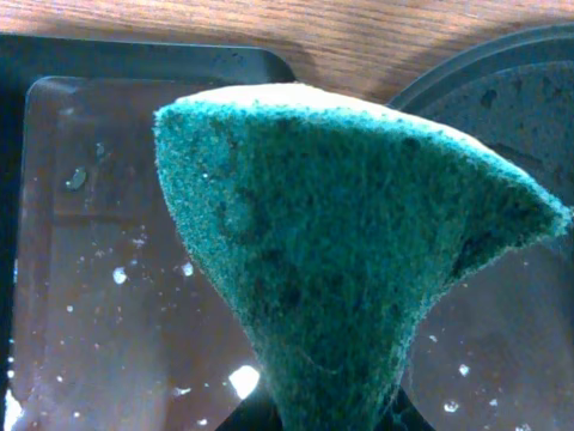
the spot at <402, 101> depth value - 23.3 centimeters
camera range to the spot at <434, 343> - 24.1 centimeters
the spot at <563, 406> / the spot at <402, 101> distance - 22.4 centimeters
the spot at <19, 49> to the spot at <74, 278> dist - 13.7 centimeters
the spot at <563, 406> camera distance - 23.5 centimeters
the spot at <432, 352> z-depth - 24.1 centimeters
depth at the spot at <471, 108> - 23.8 centimeters
